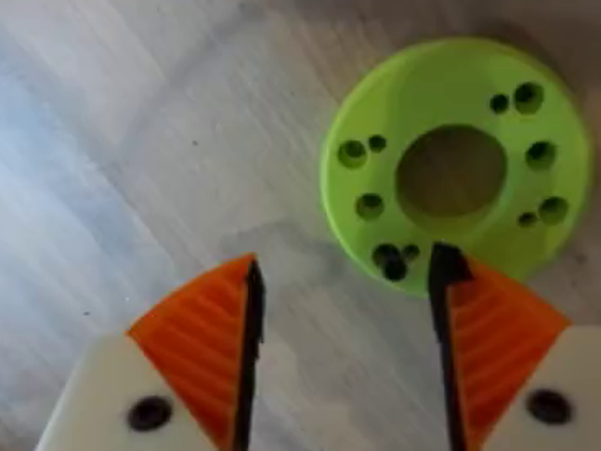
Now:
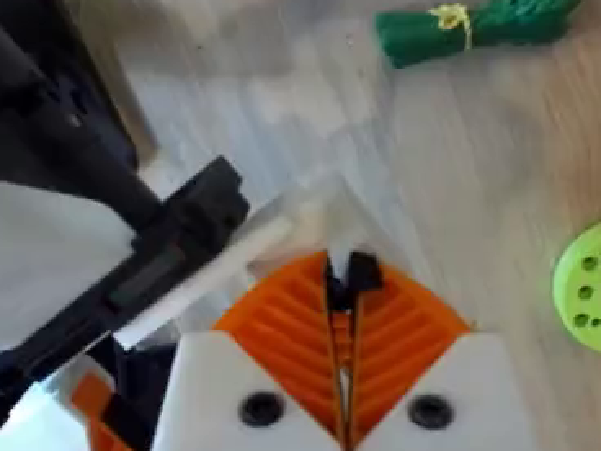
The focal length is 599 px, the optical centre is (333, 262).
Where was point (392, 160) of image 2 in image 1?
[16, 68]
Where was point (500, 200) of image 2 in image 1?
[200, 84]
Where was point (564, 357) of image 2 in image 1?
[408, 319]
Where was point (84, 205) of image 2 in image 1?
out of view
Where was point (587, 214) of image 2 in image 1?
[347, 68]
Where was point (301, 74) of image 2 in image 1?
out of view
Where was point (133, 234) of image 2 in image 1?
out of view
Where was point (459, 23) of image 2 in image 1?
out of view
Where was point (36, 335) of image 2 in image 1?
out of view
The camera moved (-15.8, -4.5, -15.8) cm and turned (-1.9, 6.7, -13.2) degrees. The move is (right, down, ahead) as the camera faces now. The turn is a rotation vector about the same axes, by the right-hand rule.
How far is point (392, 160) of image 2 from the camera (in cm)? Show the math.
Match in image 1: (16, 68)
Lens distortion: small
Corrected for the turn = (16, 68) rotated by (1.9, -6.7, 13.2) degrees = (-23, -50)
Parallax in x = -23 - 392 = -415 px
Pixels from centre = -23 - 333 = -356 px
Depth = (focal length * move right - pixels from centre * move ahead) / parallax = (599 * (-15.8) - (-356) * (-15.8)) / (-415) = (-9464.2 - 5624.8) / (-415) = -15089 / (-415) = 36.4 cm
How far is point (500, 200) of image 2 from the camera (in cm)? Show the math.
Match in image 1: (200, 84)
Lens distortion: small
Corrected for the turn = (200, 84) rotated by (1.9, -6.7, 13.2) degrees = (172, 22)
Parallax in x = 172 - 500 = -328 px
Pixels from centre = 172 - 333 = -161 px
Depth = (focal length * move right - pixels from centre * move ahead) / parallax = (599 * (-15.8) - (-161) * (-15.8)) / (-328) = (-9464.2 - 2543.8) / (-328) = -12008 / (-328) = 36.6 cm
